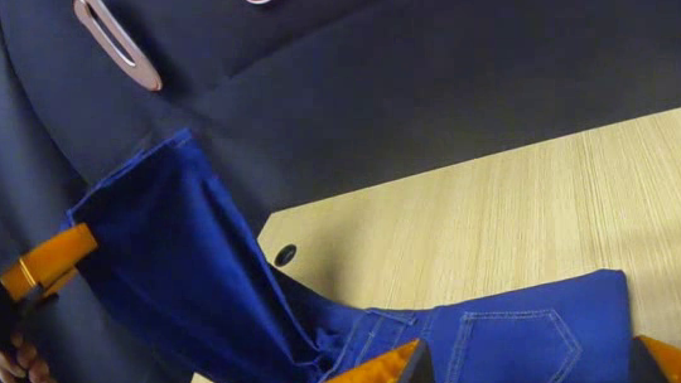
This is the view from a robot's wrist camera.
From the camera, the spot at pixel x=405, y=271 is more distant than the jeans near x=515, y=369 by 9 inches.
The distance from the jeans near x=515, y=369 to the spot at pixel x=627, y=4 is 18 inches.
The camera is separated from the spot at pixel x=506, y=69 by 17 inches.
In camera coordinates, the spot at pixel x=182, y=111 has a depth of 27 inches.
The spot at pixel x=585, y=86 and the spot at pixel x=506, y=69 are 4 inches apart.
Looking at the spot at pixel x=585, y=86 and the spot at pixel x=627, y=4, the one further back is the spot at pixel x=585, y=86.
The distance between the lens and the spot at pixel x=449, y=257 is 19 inches.
